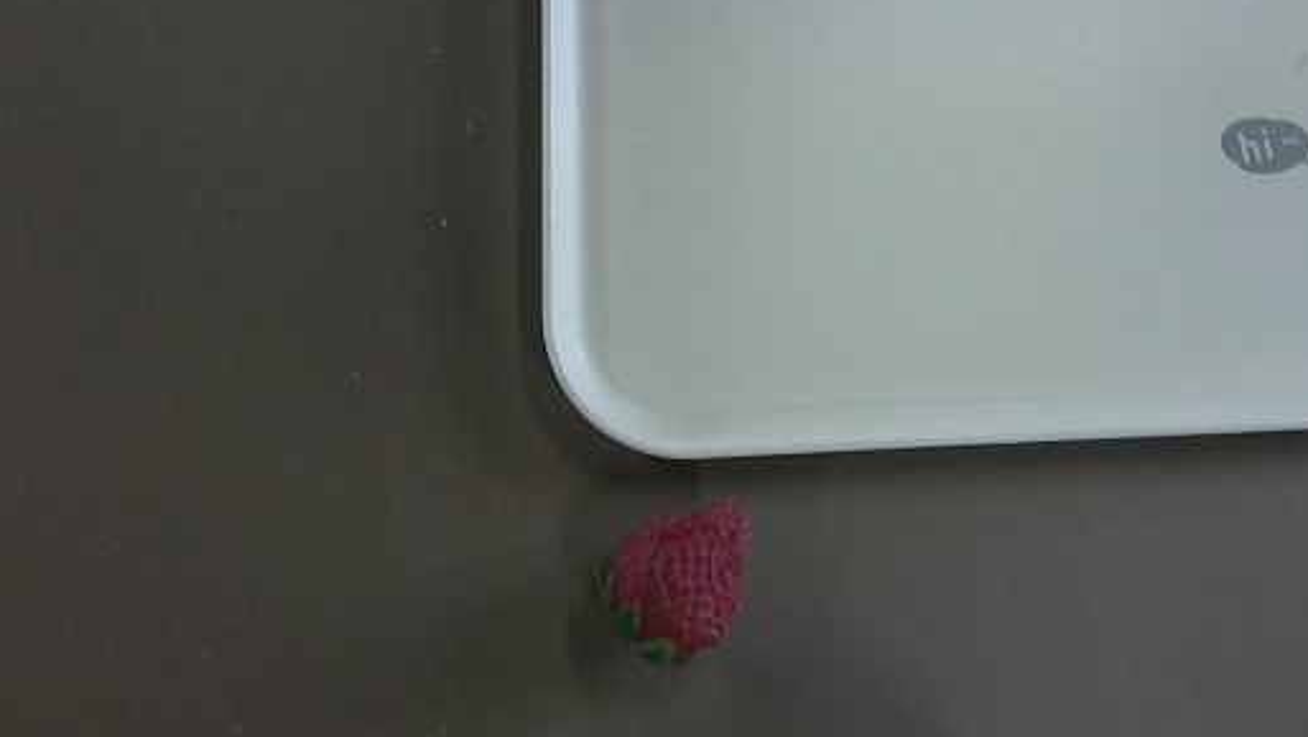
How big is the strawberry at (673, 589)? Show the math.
True size ≈ 3.5 cm
Edges: (616, 618), (748, 552)
Apparent size = √((748 − 616)² + (618 − 552)²) = 148 px
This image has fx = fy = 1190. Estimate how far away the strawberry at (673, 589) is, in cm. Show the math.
Depth = focal length × true size / apparent size = 1190 × 3.5 / 148 = 28.1 cm
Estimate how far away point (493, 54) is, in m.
0.30
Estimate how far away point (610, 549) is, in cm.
28.7
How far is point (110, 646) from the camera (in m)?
0.26
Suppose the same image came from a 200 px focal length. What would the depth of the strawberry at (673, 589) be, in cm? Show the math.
Depth = focal length × true size / apparent size = 200 × 3.5 / 148 = 4.7 cm
